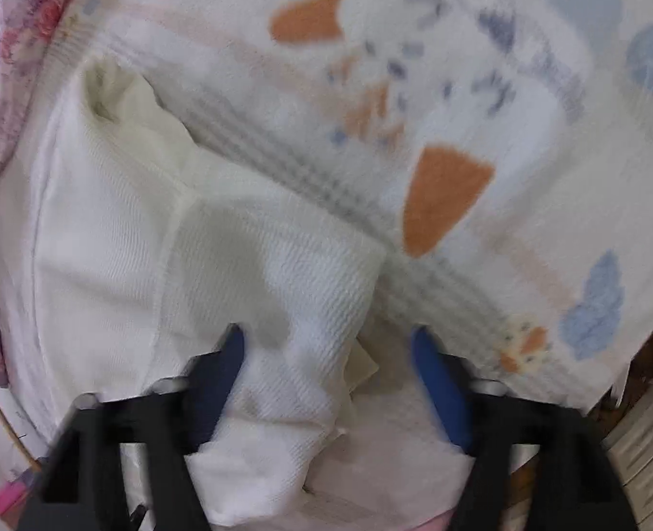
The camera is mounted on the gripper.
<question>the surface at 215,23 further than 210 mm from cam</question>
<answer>Nope</answer>
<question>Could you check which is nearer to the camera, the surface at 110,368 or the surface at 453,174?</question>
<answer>The surface at 453,174</answer>
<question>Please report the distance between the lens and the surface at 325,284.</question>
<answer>112 mm</answer>
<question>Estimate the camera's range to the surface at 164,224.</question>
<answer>120 mm</answer>
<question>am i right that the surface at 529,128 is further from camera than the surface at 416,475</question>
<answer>Nope</answer>
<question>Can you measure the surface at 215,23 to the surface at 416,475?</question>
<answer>273 mm</answer>
